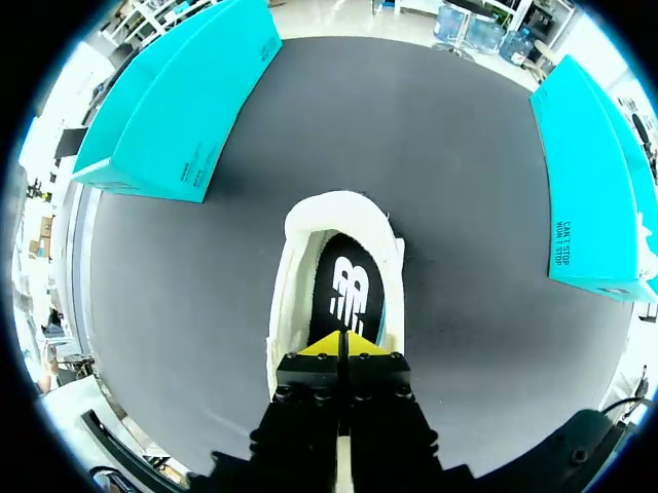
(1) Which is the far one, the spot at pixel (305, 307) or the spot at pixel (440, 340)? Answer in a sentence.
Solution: Comparing the spot at pixel (440, 340) and the spot at pixel (305, 307), the more distant object is the spot at pixel (440, 340).
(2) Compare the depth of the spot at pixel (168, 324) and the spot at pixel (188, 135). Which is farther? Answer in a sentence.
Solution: Between the spot at pixel (168, 324) and the spot at pixel (188, 135), the one lying at greater depth is the spot at pixel (168, 324).
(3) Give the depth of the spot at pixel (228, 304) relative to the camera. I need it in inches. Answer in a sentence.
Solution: Looking through the camera, the spot at pixel (228, 304) is about 8.1 in away.
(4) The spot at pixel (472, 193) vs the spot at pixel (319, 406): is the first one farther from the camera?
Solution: Yes.
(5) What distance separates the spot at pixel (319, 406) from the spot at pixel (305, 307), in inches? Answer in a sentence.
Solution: The distance separating the spot at pixel (319, 406) and the spot at pixel (305, 307) is roughly 3.7 in.
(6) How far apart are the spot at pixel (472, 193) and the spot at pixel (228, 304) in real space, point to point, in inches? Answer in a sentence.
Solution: Going straight from the spot at pixel (472, 193) to the spot at pixel (228, 304) covers 11.2 in.
